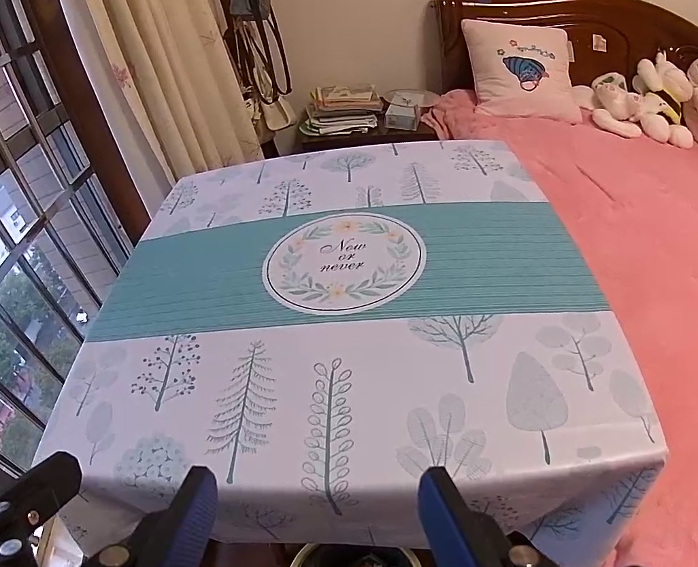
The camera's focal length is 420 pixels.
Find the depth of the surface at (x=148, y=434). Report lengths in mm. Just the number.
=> 357
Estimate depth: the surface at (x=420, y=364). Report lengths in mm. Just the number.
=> 382
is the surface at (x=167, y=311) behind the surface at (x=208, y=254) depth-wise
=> No
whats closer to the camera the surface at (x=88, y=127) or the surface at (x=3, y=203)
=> surface at (x=3, y=203)
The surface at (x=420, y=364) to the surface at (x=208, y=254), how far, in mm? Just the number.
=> 353
